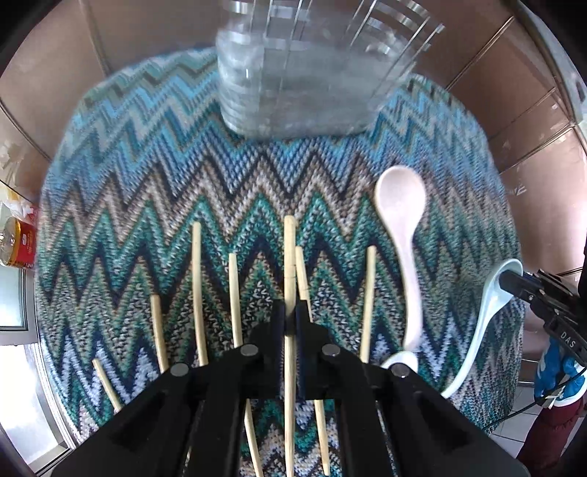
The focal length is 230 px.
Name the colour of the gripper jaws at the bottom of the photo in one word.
Black
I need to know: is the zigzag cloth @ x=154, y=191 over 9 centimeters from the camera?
Yes.
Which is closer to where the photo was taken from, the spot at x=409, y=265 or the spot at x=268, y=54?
The spot at x=268, y=54.
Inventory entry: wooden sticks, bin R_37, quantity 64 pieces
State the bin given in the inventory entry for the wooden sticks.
The wooden sticks are listed in bin R_37.
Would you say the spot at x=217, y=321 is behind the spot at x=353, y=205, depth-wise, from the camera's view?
No.
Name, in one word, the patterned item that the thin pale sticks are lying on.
Cloth
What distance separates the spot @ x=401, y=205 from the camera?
16.1 centimeters.
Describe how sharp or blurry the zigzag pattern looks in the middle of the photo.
Fairly sharp and clear
